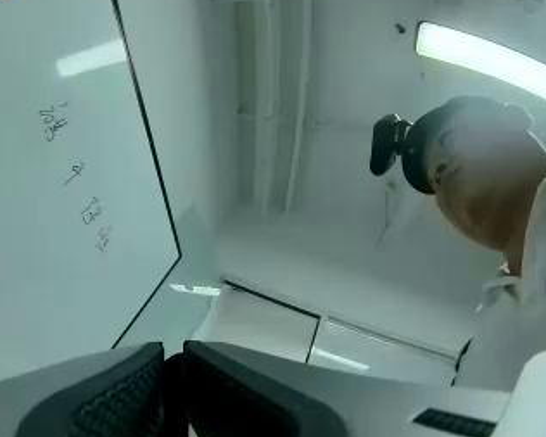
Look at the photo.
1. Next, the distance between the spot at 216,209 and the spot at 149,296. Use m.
Approx. 1.73 m
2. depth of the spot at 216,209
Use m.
Approx. 2.59 m
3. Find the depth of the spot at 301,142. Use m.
Approx. 2.65 m
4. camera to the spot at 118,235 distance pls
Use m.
Approx. 0.66 m
